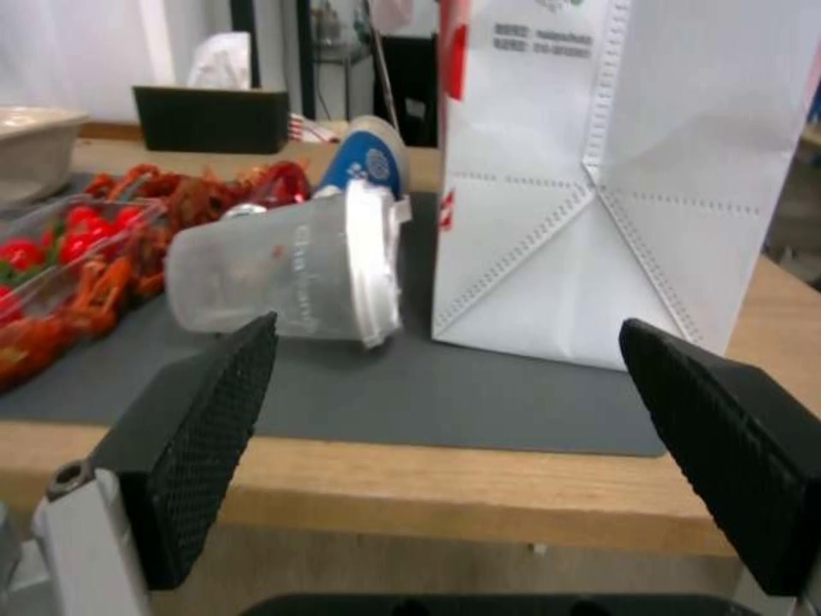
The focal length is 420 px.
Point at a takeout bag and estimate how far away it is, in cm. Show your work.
Pixel: (591, 197)
Opposite edges: (443, 176), (782, 187)
Size in the image = √((782 - 443)² + (187 - 176)²) = 339 px
Real size ≈ 19.4 cm
Distance = focal length × real size / size in the image = 420 × 19.4 / 339 = 24.0 cm
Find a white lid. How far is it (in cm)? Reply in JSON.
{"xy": [373, 267], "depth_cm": 27.2}
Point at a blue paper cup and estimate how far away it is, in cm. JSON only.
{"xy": [370, 162], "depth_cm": 44.0}
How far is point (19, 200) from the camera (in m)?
0.481
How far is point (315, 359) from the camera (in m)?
0.297
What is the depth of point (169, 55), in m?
0.766
